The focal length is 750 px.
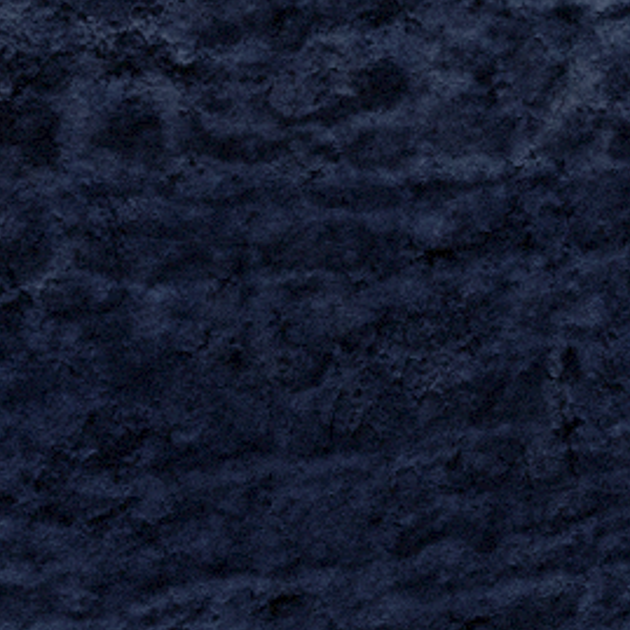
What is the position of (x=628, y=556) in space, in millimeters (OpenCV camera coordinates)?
(1023, 766, 2424)

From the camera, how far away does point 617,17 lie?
2.01 metres

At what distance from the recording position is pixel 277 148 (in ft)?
6.39

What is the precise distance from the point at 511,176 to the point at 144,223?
1.01m

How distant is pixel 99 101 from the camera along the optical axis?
6.09 feet

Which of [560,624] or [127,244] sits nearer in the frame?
[127,244]

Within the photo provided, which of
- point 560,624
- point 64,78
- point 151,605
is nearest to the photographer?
point 64,78

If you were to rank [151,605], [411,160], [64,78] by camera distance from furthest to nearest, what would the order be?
[151,605]
[411,160]
[64,78]

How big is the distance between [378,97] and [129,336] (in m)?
0.90

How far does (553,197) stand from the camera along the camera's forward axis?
2.11 meters

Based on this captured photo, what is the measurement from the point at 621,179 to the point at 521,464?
3.01 ft

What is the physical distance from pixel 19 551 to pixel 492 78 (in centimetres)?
176

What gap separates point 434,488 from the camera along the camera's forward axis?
2249mm

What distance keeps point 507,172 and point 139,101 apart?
101cm

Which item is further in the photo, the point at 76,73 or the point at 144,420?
the point at 144,420

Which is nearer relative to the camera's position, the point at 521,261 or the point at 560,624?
the point at 521,261

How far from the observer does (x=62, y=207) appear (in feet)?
6.24

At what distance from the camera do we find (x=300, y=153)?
1962 mm

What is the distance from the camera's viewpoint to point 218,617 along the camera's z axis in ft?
7.26

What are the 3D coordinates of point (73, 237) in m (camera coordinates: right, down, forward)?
(-0.59, -0.20, 1.92)

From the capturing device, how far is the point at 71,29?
1806mm

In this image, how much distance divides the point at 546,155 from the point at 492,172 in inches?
6.8

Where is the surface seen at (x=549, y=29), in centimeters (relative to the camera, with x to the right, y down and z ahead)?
(67, -82, 199)
